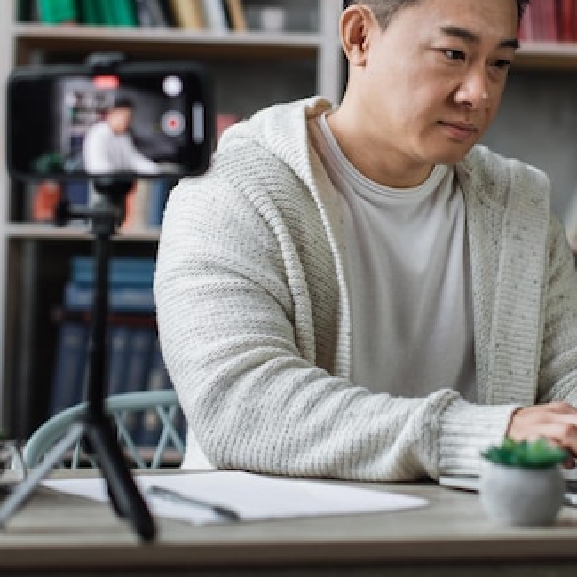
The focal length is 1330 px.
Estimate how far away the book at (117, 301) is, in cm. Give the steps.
Edge pixels: (63, 296), (154, 303)
Real size across the view ≈ 21.3 cm
Size in the image = √((154 - 63)² + (303 - 296)²) = 91 px
Distance = focal length × real size / size in the image = 1330 × 21.3 / 91 = 311.3 cm
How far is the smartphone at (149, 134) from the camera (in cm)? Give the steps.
Edge pixels: (6, 124), (214, 116)
Real size across the view ≈ 15.5 cm
Size in the image = √((214 - 6)² + (124 - 116)²) = 208 px
Distance = focal length × real size / size in the image = 1330 × 15.5 / 208 = 99.1 cm
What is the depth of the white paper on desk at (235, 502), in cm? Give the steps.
Edge pixels: (79, 497), (425, 499)
Real size across the view ≈ 29.2 cm
Size in the image = √((425 - 79)² + (499 - 497)²) = 346 px
Distance = focal length × real size / size in the image = 1330 × 29.2 / 346 = 112.2 cm
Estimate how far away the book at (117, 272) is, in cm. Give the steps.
Edge pixels: (69, 270), (154, 273)
Real size across the view ≈ 19.8 cm
Size in the image = √((154 - 69)² + (273 - 270)²) = 85 px
Distance = focal length × real size / size in the image = 1330 × 19.8 / 85 = 309.8 cm
